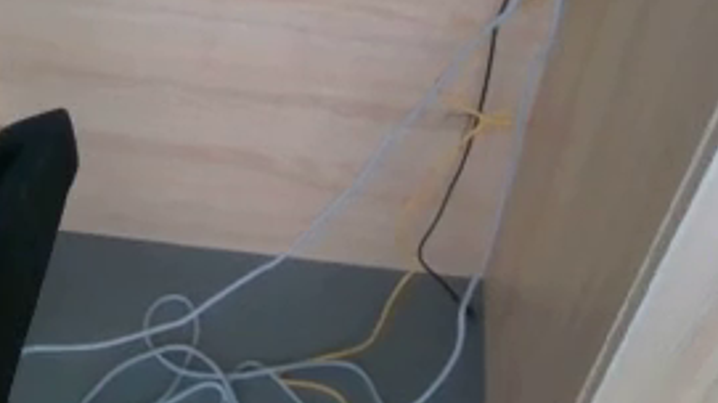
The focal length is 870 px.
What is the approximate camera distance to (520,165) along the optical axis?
1.12 metres

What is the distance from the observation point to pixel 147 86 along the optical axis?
1.14m

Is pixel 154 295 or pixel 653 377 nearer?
pixel 653 377

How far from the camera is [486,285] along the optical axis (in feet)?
4.19

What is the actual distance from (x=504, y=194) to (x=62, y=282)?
25.45 inches

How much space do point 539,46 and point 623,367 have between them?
1.497 feet

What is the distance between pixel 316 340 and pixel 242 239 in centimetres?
20.0

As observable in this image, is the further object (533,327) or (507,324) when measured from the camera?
(507,324)

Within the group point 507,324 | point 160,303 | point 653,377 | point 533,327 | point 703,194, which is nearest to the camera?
point 703,194

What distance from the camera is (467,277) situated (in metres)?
1.33

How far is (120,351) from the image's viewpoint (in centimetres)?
121.7

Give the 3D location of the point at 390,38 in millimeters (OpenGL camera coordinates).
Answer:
(37, 197, -1061)

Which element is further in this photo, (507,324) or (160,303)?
(160,303)

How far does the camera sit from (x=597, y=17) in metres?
0.84

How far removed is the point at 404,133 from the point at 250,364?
0.38 meters

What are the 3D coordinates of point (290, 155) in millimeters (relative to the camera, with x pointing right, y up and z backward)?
(-95, 64, -1206)

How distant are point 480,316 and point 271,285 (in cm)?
30.5

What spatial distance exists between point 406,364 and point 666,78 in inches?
26.82

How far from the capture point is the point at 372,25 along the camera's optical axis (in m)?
1.05

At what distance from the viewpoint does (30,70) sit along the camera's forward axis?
3.745ft

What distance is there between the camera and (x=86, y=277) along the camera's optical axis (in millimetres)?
1293

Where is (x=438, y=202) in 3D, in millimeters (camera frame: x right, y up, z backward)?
(110, 0, -1244)

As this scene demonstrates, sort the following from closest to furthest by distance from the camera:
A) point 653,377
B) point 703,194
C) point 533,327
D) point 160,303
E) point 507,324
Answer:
1. point 703,194
2. point 653,377
3. point 533,327
4. point 507,324
5. point 160,303
